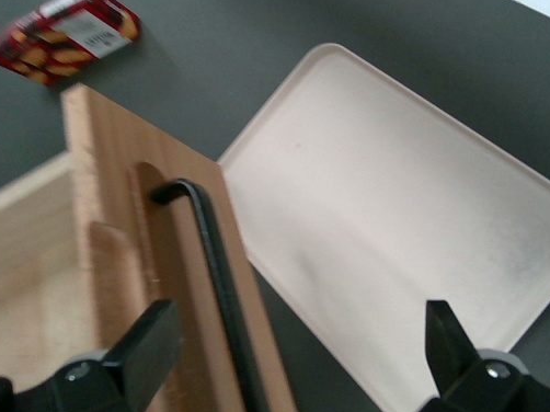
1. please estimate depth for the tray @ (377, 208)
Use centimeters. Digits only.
46.0
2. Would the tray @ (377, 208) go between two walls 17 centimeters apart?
No.
